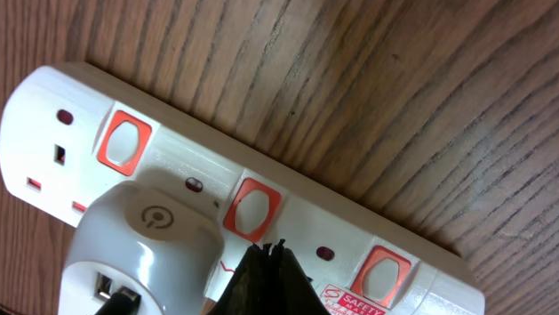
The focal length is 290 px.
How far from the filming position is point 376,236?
0.106 metres

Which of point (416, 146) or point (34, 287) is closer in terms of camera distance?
point (416, 146)

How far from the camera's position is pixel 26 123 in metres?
0.108

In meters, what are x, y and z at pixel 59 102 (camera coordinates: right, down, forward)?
(-0.081, -0.020, 0.104)

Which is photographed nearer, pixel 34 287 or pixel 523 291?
pixel 523 291

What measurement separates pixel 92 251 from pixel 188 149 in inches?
1.68

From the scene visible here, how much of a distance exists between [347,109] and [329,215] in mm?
40

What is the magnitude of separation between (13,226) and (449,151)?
0.803ft

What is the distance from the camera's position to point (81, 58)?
120mm

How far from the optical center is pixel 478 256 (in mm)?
122

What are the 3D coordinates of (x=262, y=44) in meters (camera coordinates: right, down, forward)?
(-0.006, -0.041, 0.106)

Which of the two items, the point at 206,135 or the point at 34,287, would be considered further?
the point at 34,287

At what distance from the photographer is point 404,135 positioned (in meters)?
0.108

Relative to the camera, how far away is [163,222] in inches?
3.37

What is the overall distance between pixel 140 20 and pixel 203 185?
0.225 feet

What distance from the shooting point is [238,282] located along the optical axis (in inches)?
2.69

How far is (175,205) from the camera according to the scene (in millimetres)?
94

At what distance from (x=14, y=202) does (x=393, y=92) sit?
21.4 cm

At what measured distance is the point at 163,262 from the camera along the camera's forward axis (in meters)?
0.078

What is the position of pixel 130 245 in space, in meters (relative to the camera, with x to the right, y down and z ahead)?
(-0.041, 0.024, 0.078)
